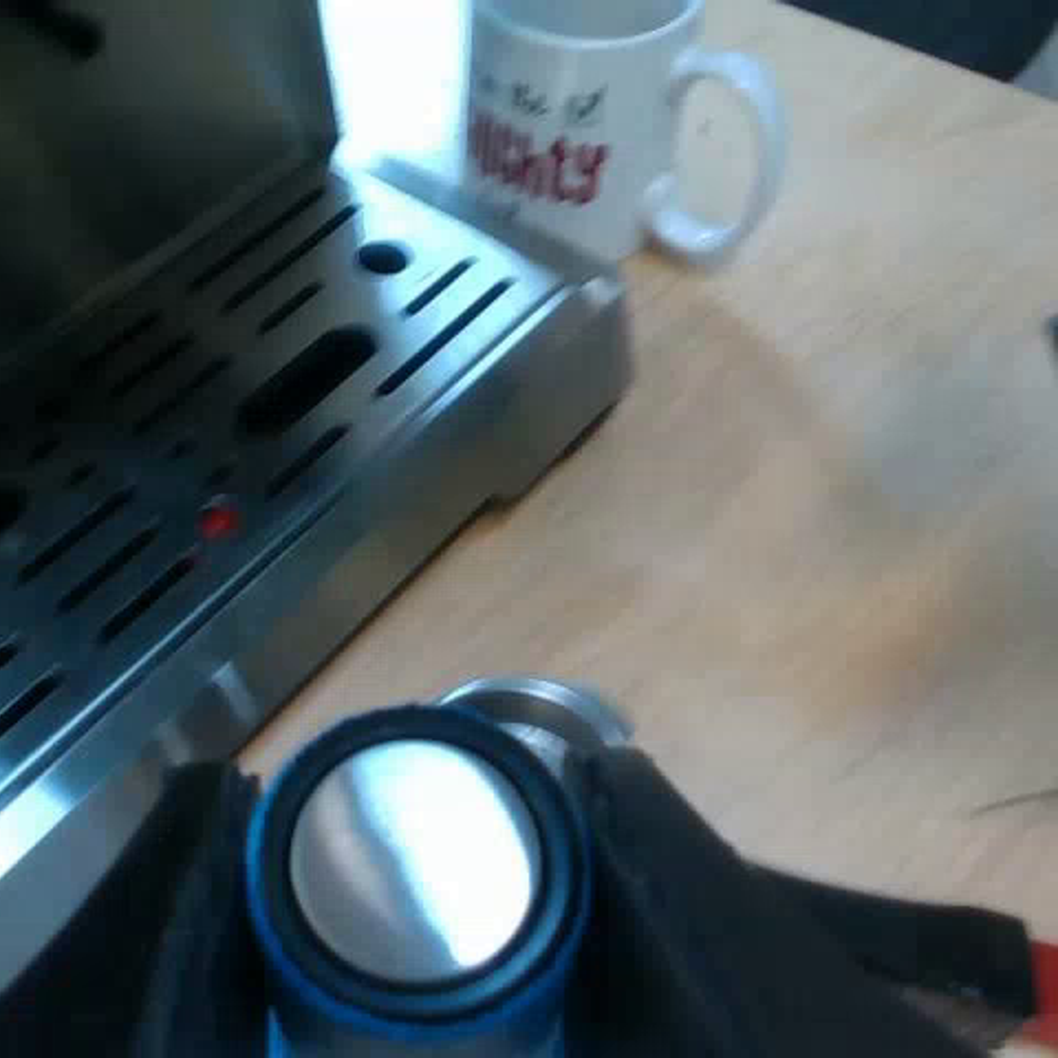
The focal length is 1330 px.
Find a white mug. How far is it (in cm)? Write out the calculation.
Position in the image: (607, 122)
Edges: (463, 131), (781, 131)
Span in pixels = 781 - 463 = 318 px
Physical span ≈ 11.3 cm
Distance = focal length × physical span / span in pixels = 1330 × 11.3 / 318 = 47.3 cm
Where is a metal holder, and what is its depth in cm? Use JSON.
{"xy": [534, 706], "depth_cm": 32.3}
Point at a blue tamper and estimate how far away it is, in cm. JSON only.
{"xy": [419, 865], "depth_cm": 9.4}
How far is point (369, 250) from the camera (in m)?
0.441
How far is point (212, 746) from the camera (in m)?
0.350
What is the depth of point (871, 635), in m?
0.406
